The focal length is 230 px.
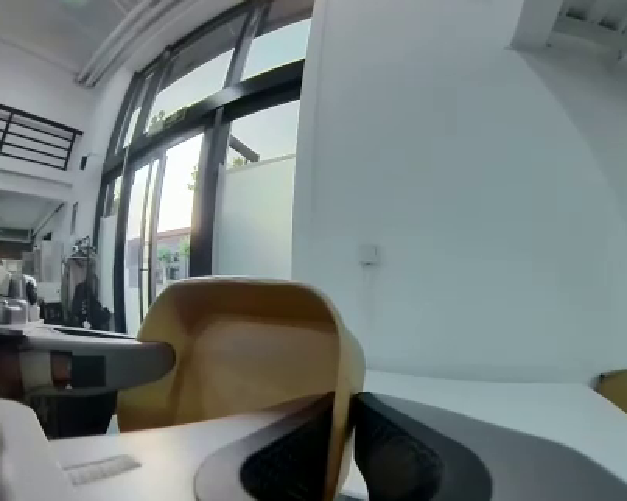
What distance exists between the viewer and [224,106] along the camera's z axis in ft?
6.16

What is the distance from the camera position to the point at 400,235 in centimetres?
92.7

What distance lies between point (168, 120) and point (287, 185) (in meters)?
1.77

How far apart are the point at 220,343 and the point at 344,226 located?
917 millimetres

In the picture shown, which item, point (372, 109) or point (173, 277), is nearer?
point (372, 109)

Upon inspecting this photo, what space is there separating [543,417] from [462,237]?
27.29 inches

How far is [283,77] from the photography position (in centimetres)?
161.3

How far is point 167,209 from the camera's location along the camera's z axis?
7.257ft

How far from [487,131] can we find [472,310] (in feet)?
2.56

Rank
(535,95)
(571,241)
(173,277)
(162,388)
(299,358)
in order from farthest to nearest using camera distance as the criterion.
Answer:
1. (173,277)
2. (535,95)
3. (571,241)
4. (162,388)
5. (299,358)

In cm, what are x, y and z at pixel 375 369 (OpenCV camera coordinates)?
(25.5, 50.7, 89.5)

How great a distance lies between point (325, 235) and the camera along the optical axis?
1.07m

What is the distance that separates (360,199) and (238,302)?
0.94m

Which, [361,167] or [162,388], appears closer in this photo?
[162,388]

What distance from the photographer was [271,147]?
69.99 inches

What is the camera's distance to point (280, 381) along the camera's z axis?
5.27 inches

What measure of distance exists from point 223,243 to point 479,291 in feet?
5.66

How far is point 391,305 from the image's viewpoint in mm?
909

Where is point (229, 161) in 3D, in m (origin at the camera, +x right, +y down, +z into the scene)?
(-0.712, -0.752, 1.946)

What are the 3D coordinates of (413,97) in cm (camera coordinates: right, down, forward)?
(43.9, -74.2, 96.6)

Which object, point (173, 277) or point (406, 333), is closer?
point (406, 333)

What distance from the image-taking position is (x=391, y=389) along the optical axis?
694mm

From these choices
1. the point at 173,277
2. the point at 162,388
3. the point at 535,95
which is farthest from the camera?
the point at 173,277
